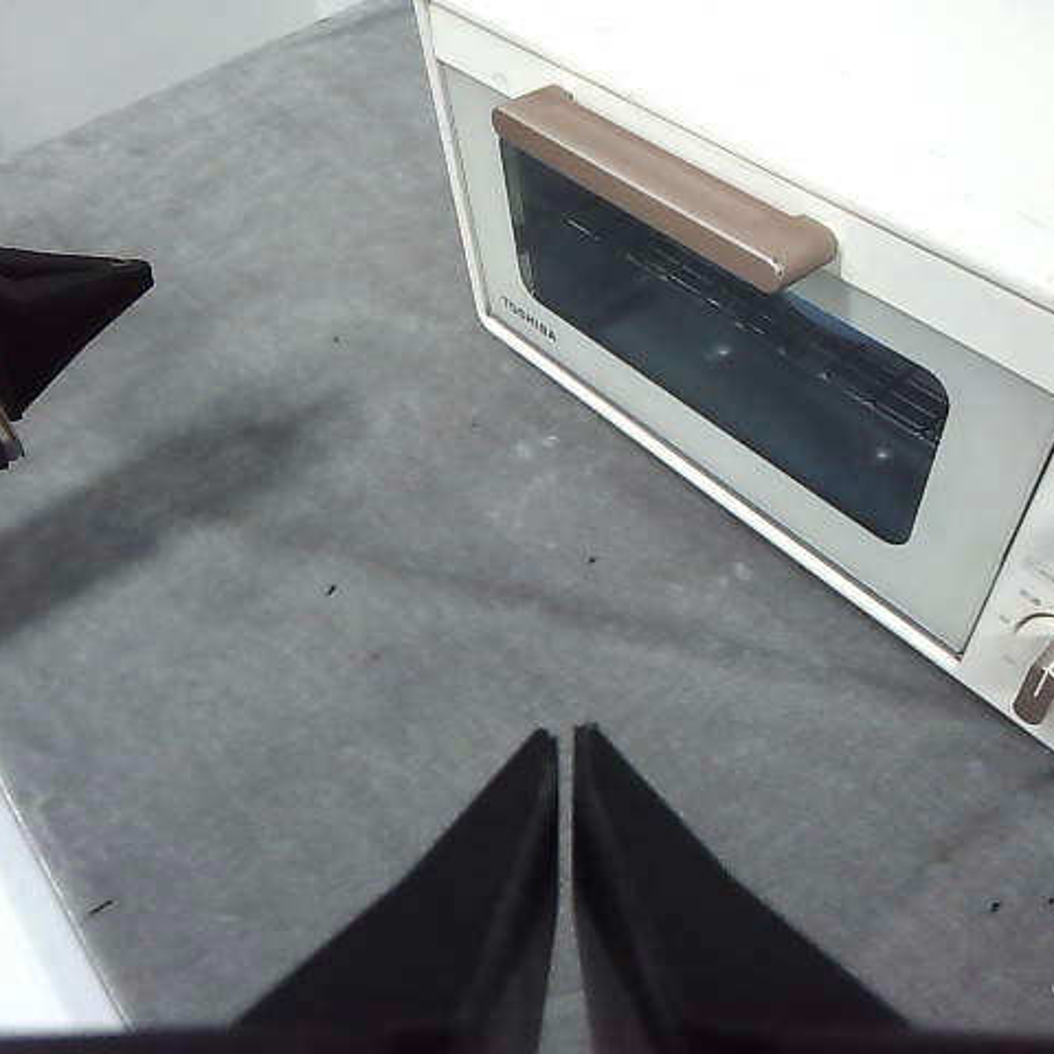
Estimate the beige handle near (769, 247)'s real width, not how big it looks in the image. Report lengths in centimetres. Just the number. -> 2.3
Say the depth of the beige handle near (769, 247). Report lengths in centimetres. Just the number. -> 29.1
